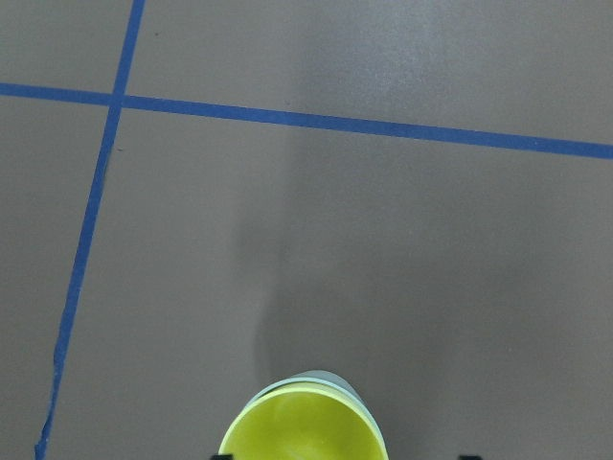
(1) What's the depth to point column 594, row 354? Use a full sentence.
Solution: From the viewpoint of this photo, point column 594, row 354 is 29.4 centimetres away.
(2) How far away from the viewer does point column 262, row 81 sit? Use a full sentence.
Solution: From where the picture was taken, point column 262, row 81 is about 33.6 centimetres away.
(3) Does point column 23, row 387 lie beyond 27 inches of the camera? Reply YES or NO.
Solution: NO
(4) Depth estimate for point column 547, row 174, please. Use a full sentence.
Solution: The depth of point column 547, row 174 is 31.1 centimetres.
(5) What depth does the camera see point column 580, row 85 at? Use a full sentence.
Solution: The estimated depth of point column 580, row 85 from the camera is 31.7 centimetres.
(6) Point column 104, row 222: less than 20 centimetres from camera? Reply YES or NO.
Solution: NO
